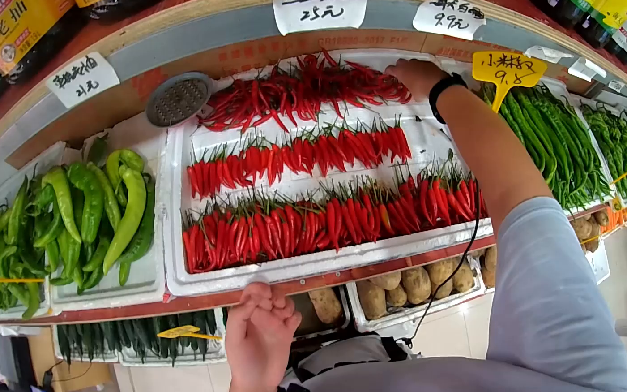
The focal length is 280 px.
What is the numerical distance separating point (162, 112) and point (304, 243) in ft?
1.245

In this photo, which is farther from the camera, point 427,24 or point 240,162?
point 240,162

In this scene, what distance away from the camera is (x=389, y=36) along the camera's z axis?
0.519 m

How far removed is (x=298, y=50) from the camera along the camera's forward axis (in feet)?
1.744

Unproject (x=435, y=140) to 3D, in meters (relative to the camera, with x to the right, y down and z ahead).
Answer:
(0.247, -0.122, 0.522)

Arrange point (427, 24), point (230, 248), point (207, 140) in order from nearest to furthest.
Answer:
point (427, 24)
point (230, 248)
point (207, 140)

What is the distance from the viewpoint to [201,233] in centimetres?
39.3

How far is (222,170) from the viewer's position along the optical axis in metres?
0.471

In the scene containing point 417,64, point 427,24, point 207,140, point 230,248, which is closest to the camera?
point 427,24

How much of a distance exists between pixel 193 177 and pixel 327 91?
308 millimetres

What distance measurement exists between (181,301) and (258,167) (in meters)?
0.272

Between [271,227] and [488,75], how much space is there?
38.7cm

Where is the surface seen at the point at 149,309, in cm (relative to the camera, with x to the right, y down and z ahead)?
(-29.8, 18.8, 39.5)

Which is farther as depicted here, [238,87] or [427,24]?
[238,87]

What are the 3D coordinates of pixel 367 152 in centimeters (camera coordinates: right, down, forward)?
(9.6, -7.9, 48.2)

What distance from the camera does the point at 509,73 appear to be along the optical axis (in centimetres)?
28.4

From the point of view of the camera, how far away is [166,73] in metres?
0.504

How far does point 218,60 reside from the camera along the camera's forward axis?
50.3 cm

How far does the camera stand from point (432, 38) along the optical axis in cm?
52.1

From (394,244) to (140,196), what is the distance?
0.430 meters

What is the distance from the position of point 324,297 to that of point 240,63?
24.62 inches

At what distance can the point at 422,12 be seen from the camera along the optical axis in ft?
0.518
